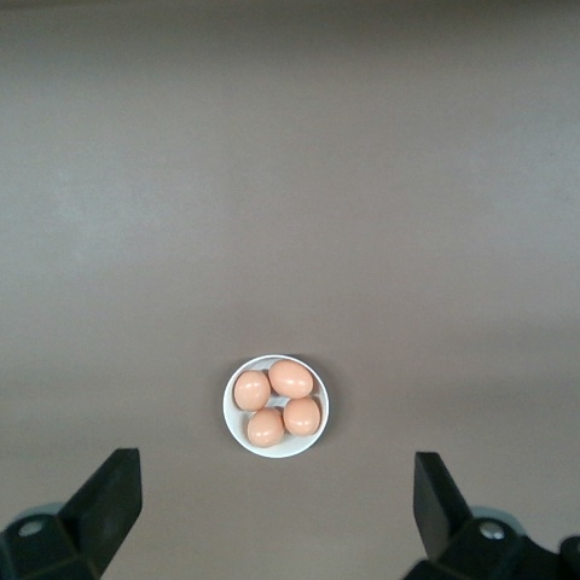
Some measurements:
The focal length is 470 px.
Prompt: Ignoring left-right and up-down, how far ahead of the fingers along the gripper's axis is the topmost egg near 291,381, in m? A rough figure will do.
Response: 0.35 m more.

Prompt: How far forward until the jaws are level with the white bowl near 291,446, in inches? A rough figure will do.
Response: Looks like 14 in.

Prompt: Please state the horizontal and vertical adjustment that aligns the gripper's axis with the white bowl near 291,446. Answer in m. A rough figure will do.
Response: The gripper should go 0.01 m to the left and 0.16 m down.

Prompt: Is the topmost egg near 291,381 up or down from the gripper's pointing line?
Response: Shift down.

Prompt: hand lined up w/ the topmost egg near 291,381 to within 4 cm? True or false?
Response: false

